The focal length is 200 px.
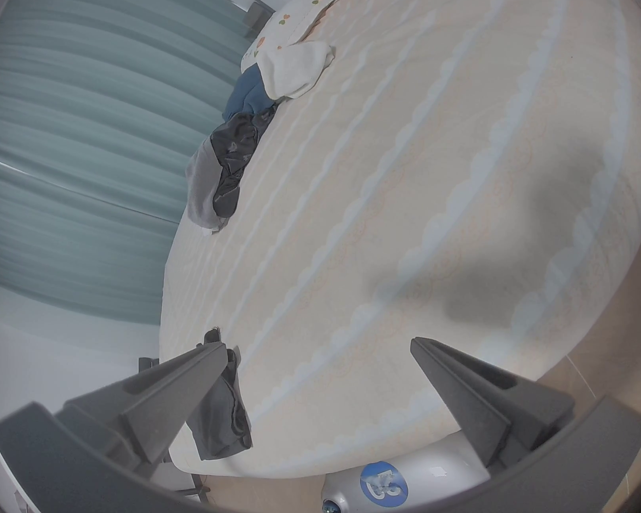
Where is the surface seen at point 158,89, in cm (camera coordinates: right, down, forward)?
(-106.9, -108.0, 85.1)

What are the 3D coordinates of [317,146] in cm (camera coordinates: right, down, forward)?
(-0.3, -14.4, 25.0)

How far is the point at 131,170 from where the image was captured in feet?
3.57

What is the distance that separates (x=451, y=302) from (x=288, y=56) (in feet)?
1.43

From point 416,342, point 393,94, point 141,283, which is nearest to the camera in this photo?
point 416,342

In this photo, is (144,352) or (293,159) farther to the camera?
(144,352)

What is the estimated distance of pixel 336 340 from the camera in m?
0.17

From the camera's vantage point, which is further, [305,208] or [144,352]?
[144,352]

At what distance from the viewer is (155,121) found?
979mm

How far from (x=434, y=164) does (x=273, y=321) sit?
23.3cm

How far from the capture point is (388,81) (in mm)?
180

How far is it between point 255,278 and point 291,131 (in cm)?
25.1

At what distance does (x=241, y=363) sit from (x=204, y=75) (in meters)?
1.65

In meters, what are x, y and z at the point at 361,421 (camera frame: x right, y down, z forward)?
(0.034, 0.134, 0.140)

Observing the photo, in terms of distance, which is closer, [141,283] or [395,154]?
[395,154]

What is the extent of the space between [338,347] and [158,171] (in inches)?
69.42

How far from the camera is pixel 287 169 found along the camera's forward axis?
29.3 centimetres

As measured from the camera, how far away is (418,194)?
0.473ft

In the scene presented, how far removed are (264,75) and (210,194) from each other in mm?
269

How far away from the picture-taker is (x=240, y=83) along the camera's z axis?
34.0 centimetres

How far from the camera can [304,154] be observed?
27.0cm

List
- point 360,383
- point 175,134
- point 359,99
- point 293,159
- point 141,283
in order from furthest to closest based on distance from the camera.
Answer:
1. point 141,283
2. point 175,134
3. point 293,159
4. point 359,99
5. point 360,383

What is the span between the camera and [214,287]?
419mm
